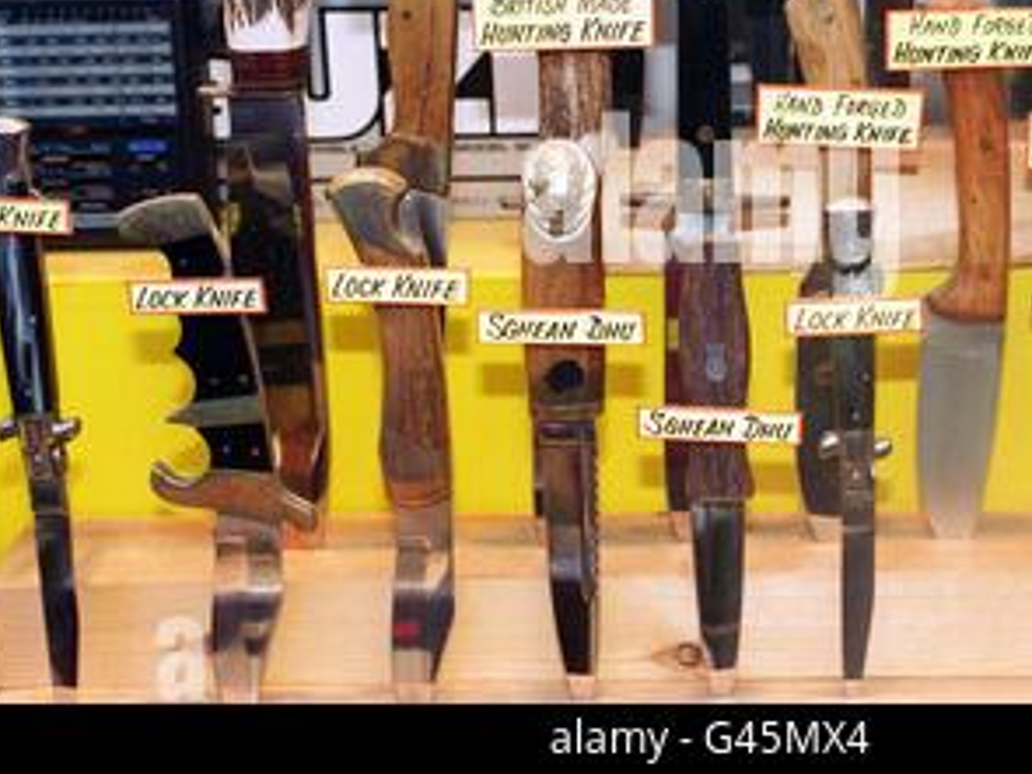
* **distance from camera to the wooden knife handle located at (400,341) (meters):** 1.17
* **camera depth of the wooden display stand located at (792,611) (meters):** 1.20
* **viewer distance to the spot at (792,579) (meters):** 1.20
